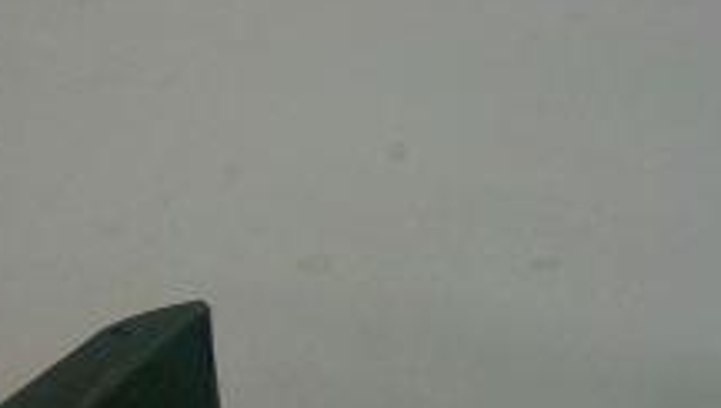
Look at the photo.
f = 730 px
farther target (the spot at pixel x=285, y=259, the spot at pixel x=305, y=41) = the spot at pixel x=305, y=41
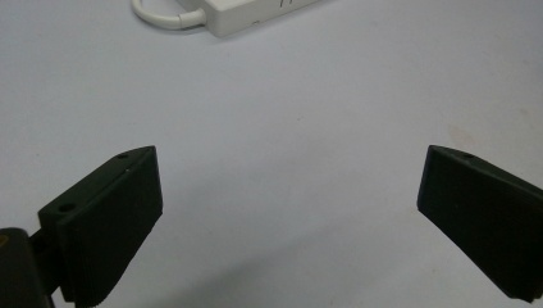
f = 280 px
farther target (the spot at pixel x=496, y=28, the spot at pixel x=173, y=208) = the spot at pixel x=496, y=28
